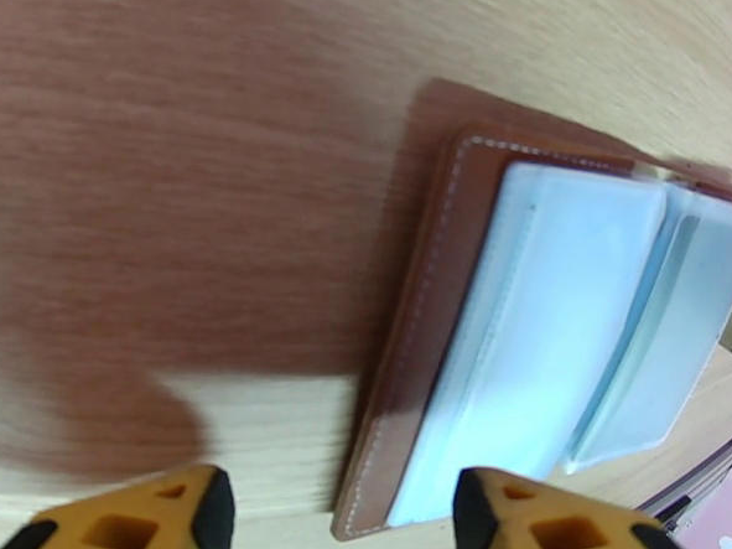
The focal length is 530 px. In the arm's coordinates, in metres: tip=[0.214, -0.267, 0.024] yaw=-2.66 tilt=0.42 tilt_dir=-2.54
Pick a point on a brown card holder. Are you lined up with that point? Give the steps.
Brown card holder: pixel (476, 161)
Spot straight below the gripper: (309, 429)
Gap right in the picture ≈ 0.027 m
Gap up in the picture ≈ 0.057 m
Picture right, in the arm's axes = (cos(yaw), sin(yaw)) = (cos(-2.66), sin(-2.66)) = (-0.886, -0.463)
Picture up, in the arm's axes = (-sin(yaw), cos(yaw)) = (0.463, -0.886)
Move = gap right * picture right + gap up * picture up = 0.027 * (-0.886, -0.463) + 0.057 * (0.463, -0.886) = (0.002, -0.063) m
Goal = tip + move = (0.214, -0.267) + (0.002, -0.063) = (0.216, -0.330) m
Distance to move = sqrt(0.002^2 + (-0.063)^2) = 0.063 m
Lined up (within 0.02 m)? 0.063 >= 0.02, so no
